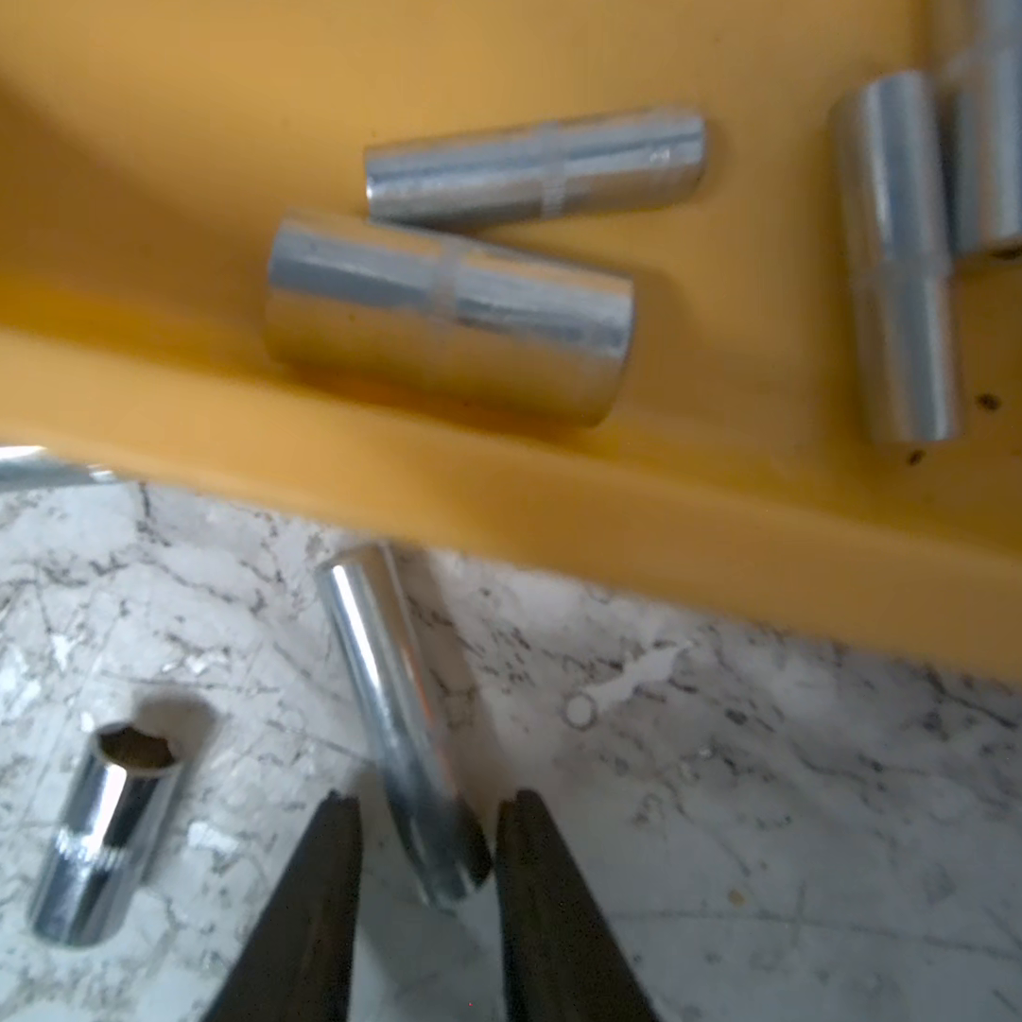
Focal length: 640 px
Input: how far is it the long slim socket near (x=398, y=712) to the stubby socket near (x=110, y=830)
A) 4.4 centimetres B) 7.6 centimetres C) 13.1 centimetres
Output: A)
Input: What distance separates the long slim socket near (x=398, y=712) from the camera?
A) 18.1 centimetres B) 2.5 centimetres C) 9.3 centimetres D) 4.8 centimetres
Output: C)
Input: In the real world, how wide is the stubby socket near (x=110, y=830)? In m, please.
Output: 0.014 metres.
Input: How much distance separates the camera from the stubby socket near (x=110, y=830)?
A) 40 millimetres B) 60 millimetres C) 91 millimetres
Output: C)
